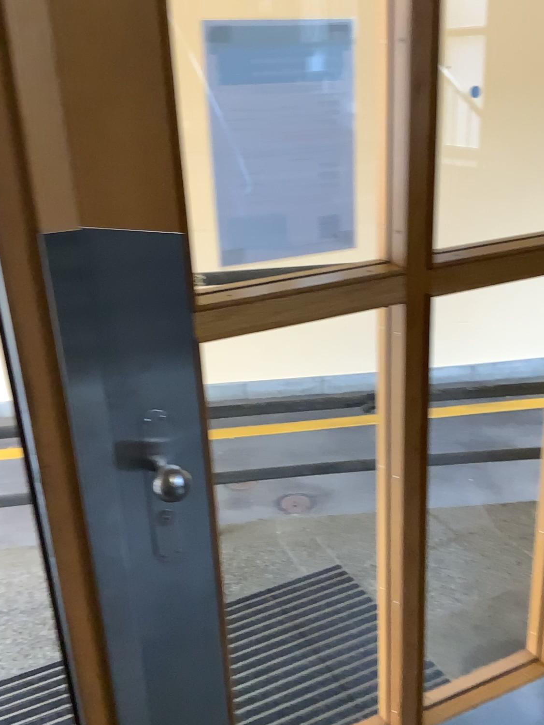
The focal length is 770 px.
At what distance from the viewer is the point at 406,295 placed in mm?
1137

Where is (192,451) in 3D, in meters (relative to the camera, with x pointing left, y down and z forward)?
(0.11, 0.12, 1.04)

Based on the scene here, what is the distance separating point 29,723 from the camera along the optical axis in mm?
1910

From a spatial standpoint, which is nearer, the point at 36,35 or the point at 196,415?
the point at 36,35

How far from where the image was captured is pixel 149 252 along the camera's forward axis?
954 millimetres

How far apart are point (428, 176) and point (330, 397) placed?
1511mm

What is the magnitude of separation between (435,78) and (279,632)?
64.1 inches

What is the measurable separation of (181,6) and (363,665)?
1.71 m

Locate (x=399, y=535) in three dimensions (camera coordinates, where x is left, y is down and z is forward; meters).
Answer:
(-0.21, 0.29, 1.29)

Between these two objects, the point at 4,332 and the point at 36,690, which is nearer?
the point at 4,332

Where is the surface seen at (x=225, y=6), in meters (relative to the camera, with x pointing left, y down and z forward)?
(0.06, -0.43, 0.95)

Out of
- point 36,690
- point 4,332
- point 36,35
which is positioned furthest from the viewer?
point 36,690

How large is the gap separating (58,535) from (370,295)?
1.77 ft

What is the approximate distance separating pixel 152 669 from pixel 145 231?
0.65 meters

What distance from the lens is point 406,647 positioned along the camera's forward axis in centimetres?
138

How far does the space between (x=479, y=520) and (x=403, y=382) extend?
167cm

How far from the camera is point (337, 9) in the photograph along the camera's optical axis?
1026 mm

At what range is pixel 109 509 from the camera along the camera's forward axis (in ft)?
3.42

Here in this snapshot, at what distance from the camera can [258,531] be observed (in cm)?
275

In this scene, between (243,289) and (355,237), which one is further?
(355,237)

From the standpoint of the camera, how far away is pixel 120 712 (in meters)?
1.15

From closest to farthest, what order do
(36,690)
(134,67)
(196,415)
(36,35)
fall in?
1. (36,35)
2. (134,67)
3. (196,415)
4. (36,690)

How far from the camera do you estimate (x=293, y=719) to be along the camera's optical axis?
1.91 metres
